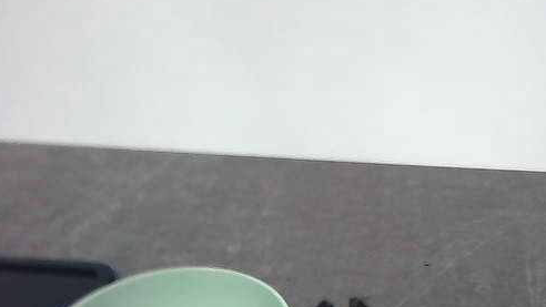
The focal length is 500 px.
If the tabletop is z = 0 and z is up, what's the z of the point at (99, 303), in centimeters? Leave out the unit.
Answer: 4.9
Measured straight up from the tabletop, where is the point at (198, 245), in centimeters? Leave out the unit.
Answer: 0.0
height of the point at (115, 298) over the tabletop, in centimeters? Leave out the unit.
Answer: 4.8
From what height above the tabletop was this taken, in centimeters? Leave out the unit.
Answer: 24.2
